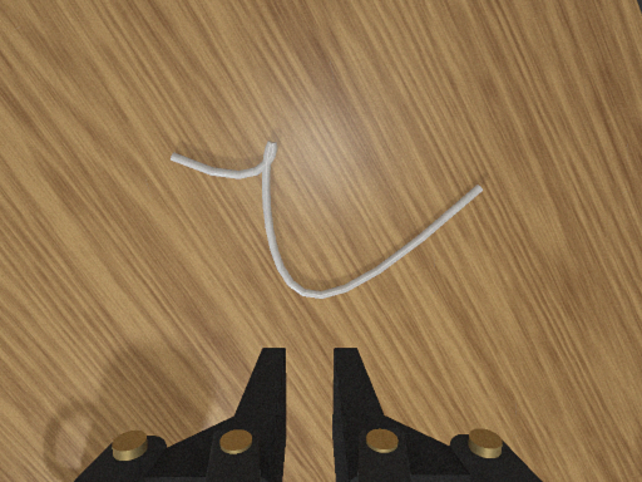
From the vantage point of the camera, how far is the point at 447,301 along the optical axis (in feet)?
1.149

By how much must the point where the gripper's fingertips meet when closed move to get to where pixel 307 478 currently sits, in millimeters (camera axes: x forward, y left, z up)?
(297, 10, -186)

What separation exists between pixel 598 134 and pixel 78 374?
0.461 m

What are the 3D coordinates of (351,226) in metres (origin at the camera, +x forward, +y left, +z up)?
(0.334, -0.024, 0.011)

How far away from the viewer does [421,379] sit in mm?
369

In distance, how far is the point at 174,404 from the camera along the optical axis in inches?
14.77

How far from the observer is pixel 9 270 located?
1.123ft

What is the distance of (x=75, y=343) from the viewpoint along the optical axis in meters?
0.359

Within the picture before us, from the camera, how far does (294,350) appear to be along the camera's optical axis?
0.362 m

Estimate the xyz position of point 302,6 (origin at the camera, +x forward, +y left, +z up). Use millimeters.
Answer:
(293, 13, 161)

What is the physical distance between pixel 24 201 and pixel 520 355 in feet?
1.379

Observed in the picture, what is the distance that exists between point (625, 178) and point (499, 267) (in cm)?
11.3

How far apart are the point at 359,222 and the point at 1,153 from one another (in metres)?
0.274

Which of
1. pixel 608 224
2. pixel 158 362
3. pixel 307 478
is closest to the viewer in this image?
pixel 608 224

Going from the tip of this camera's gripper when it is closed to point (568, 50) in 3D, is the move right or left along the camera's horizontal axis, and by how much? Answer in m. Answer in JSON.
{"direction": "right", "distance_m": 0.178}

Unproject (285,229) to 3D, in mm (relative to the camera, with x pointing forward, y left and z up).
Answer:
(334, 28, 9)

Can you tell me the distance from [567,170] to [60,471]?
1.667ft

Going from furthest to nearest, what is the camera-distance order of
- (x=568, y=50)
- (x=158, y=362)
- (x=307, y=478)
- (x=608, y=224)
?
1. (x=307, y=478)
2. (x=158, y=362)
3. (x=608, y=224)
4. (x=568, y=50)

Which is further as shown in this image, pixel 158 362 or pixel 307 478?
pixel 307 478

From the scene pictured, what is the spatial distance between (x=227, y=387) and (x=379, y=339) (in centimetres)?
13.8

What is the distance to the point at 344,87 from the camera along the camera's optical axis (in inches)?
12.07

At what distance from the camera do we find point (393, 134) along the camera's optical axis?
31.5cm

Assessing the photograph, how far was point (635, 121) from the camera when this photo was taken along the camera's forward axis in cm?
31.3

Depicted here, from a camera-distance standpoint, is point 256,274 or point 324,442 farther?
point 324,442

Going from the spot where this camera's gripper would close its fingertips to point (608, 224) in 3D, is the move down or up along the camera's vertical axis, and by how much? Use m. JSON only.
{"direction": "up", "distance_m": 0.049}

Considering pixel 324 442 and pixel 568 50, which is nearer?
pixel 568 50

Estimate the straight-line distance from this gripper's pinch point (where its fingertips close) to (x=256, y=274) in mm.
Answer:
249
